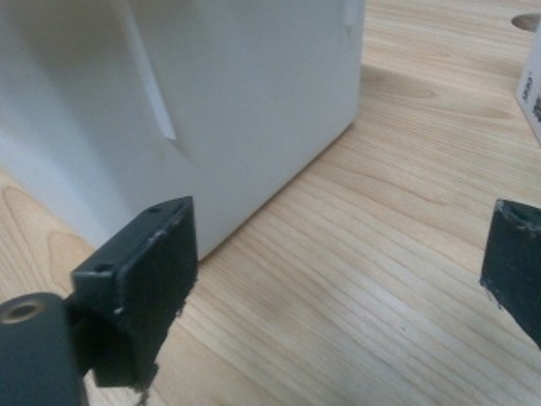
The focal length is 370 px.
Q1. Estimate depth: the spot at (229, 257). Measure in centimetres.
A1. roughly 16.8 cm

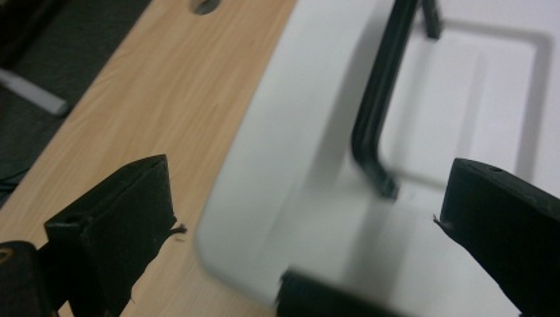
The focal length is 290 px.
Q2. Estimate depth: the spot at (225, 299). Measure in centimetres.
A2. roughly 27.0 cm

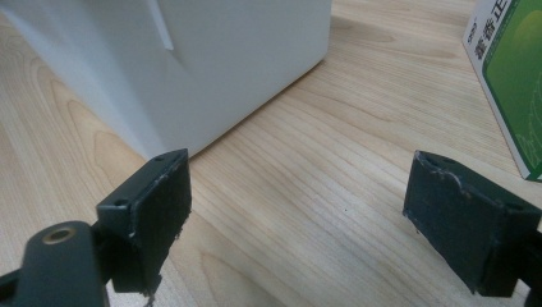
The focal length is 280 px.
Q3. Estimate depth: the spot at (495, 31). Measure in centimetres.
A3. roughly 17.1 cm

